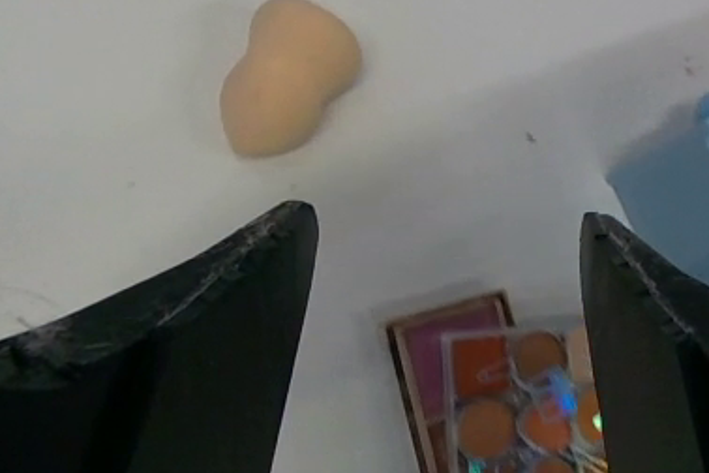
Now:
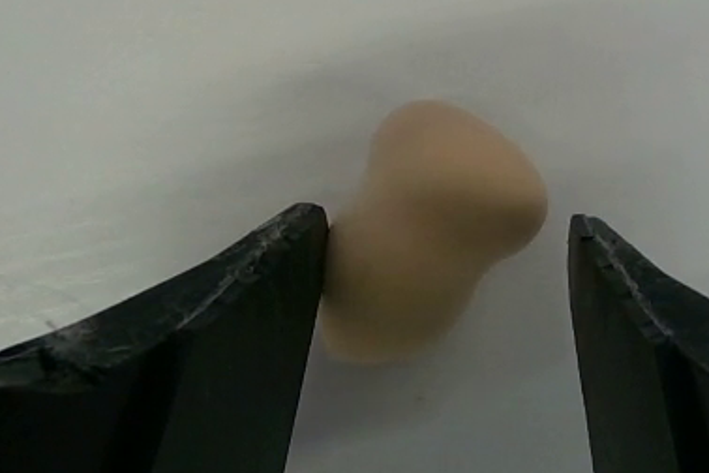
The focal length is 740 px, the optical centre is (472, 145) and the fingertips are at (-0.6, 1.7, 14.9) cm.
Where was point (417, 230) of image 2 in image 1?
[280, 74]
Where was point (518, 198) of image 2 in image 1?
[343, 54]
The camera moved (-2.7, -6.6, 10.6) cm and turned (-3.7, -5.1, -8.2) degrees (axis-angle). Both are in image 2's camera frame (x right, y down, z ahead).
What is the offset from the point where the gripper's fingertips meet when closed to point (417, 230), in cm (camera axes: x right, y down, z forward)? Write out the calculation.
In image 1: (280, 74)
Lens distortion: small
Corrected for the turn = (280, 74) rotated by (3.7, 5.1, 8.2) degrees = (363, 5)
Disparity in y = 5 - 230 = -225 px
Pixels from centre = 5 - 145 = -140 px
Depth = (focal length * move down - pixels from centre * move ahead) / disparity = (740 * (-6.6) - (-140) * 10.6) / (-225) = (-4884 - (-1484)) / (-225) = -3400 / (-225) = 15.1 cm
Right of the camera = (x - centre x) * depth / focal length = (417 - 472) * 15.1 / 740 = -1.1 cm
Down from the camera = (y - centre y) * depth / focal length = (230 - 145) * 15.1 / 740 = 1.7 cm
From the fingertips = (right, down, depth) - fingertips = (-1.1, 1.7, 15.1) - (-0.6, 1.7, 14.9) = (-0.5, 0.0, 0.2) cm
Would closing now pinch that exact spot? yes
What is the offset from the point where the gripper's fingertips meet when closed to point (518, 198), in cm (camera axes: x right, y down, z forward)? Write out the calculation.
In image 1: (343, 54)
Lens distortion: small
Corrected for the turn = (343, 54) rotated by (3.7, 5.1, 8.2) degrees = (426, -6)
Disparity in y = -6 - 198 = -204 px
Pixels from centre = -6 - 145 = -151 px
Depth = (focal length * move down - pixels from centre * move ahead) / disparity = (740 * (-6.6) - (-151) * 10.6) / (-204) = (-4884 - (-1600.6)) / (-204) = -3283.4 / (-204) = 16.1 cm
Right of the camera = (x - centre x) * depth / focal length = (518 - 472) * 16.1 / 740 = 1.0 cm
Down from the camera = (y - centre y) * depth / focal length = (198 - 145) * 16.1 / 740 = 1.2 cm
From the fingertips = (right, down, depth) - fingertips = (1.0, 1.2, 16.1) - (-0.6, 1.7, 14.9) = (1.6, -0.5, 1.2) cm
Would closing now pinch that exact spot? maybe
